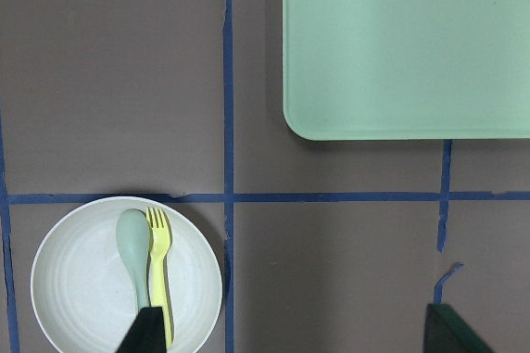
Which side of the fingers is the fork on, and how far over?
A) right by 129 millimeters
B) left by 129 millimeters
B
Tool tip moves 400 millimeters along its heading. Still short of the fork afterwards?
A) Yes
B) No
B
